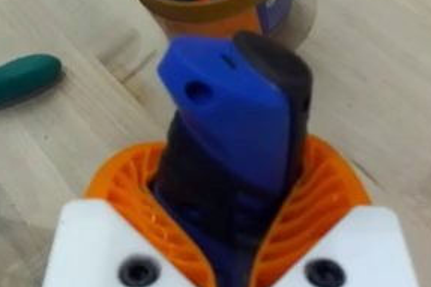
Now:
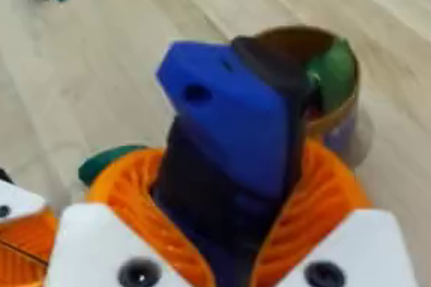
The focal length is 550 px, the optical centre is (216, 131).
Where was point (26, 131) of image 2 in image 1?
out of view
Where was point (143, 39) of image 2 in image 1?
out of view
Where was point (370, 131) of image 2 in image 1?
out of view
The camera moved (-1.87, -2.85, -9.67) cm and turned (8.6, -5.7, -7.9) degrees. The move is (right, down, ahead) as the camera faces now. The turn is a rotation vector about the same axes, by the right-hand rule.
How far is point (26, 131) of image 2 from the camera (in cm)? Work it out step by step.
In image 1: out of view, so can't triangulate
Depth ≈ 70.6 cm
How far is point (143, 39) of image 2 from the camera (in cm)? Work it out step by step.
In image 1: out of view, so can't triangulate
Depth ≈ 76.7 cm
